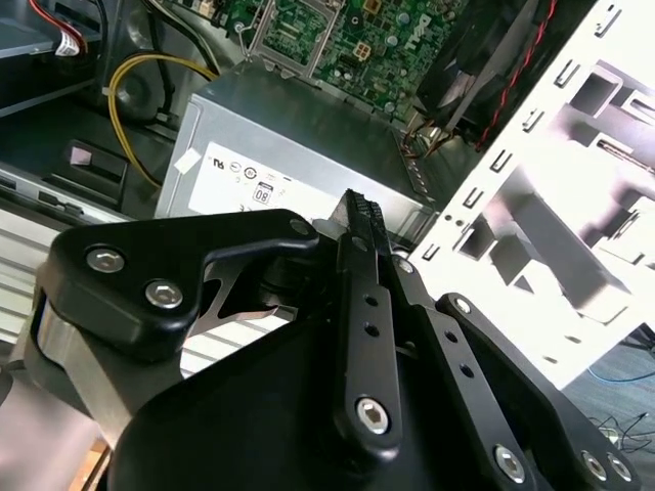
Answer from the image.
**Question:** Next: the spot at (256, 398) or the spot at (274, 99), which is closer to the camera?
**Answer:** spot at (256, 398)

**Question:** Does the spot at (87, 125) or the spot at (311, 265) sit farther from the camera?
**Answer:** spot at (87, 125)

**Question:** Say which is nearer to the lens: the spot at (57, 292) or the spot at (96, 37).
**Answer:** spot at (57, 292)

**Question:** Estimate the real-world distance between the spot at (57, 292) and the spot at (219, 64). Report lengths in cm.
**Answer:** 30.5

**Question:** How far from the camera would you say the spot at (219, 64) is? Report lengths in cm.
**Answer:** 33.0

